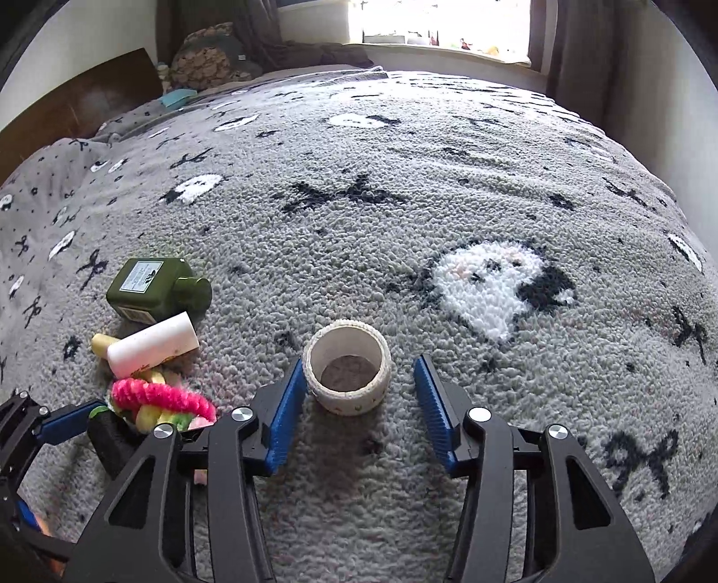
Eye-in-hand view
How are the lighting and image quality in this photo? The scene is lit by daylight from a bright, overexposed window, and the picture is fairly clear with strong wide-angle distortion.
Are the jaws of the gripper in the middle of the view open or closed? Open
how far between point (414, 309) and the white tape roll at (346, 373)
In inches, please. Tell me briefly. About 1.9 inches apart.
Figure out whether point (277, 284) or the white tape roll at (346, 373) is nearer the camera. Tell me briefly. The white tape roll at (346, 373) is closer to the camera.
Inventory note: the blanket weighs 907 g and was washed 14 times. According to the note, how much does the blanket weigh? The note says the blanket weighs 907 g.
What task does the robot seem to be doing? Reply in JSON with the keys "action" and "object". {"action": "pick up or put down", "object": "roll of tape"}
